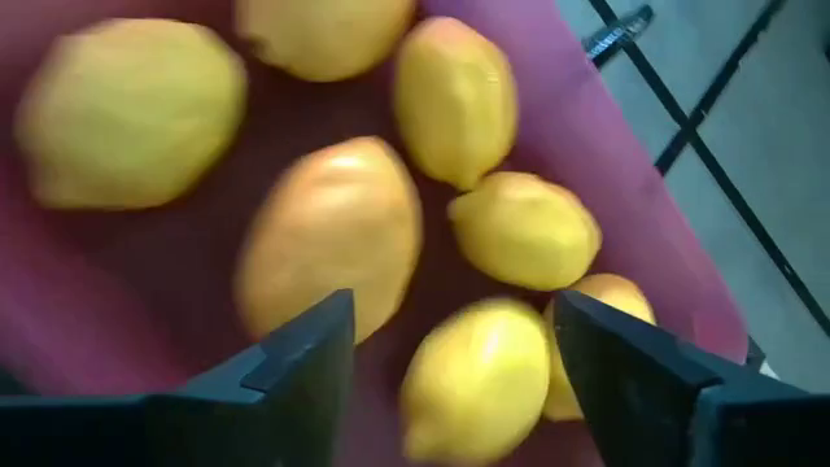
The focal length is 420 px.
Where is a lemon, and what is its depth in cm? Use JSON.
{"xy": [474, 376], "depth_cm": 14.9}
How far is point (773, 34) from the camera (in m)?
1.915
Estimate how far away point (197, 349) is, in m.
0.158
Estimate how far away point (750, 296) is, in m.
1.601
